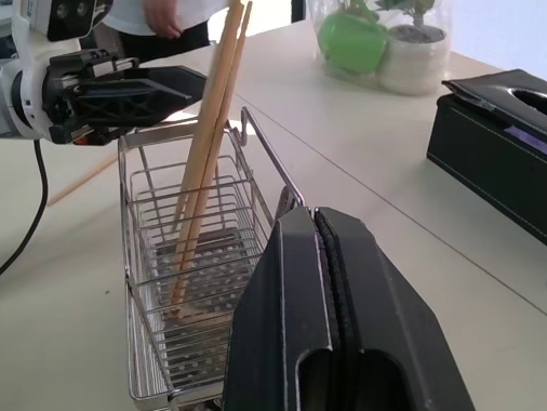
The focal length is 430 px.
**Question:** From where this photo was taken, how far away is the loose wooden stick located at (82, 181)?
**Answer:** ~19.1 in.

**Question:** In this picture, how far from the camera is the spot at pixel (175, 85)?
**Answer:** ~10.4 in.

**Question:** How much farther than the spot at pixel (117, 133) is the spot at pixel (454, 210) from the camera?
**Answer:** ~6.9 in.

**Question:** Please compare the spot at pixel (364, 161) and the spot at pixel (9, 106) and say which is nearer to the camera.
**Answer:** The spot at pixel (9, 106).

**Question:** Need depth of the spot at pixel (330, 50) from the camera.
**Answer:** ~25.6 in.

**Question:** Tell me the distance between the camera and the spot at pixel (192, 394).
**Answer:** ~6.5 in.

